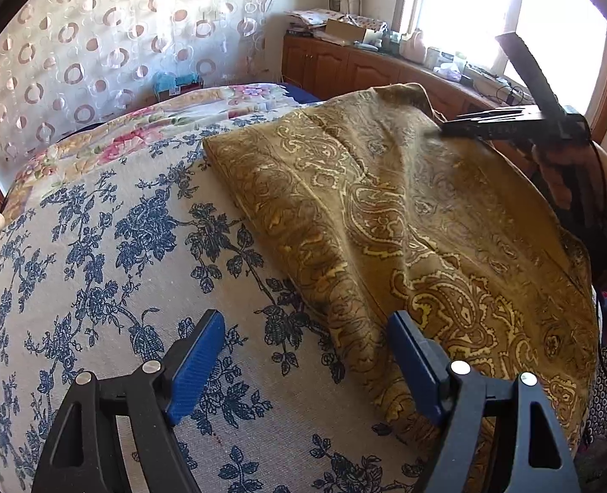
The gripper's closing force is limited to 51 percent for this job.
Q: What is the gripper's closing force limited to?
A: 51 percent
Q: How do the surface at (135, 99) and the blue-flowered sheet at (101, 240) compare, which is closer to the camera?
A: the blue-flowered sheet at (101, 240)
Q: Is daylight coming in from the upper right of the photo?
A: Yes, it is.
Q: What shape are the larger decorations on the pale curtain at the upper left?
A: They are round rings with open centres.
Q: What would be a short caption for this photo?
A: Handling a cloth over a bed
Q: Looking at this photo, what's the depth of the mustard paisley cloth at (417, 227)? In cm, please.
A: 14.0 cm
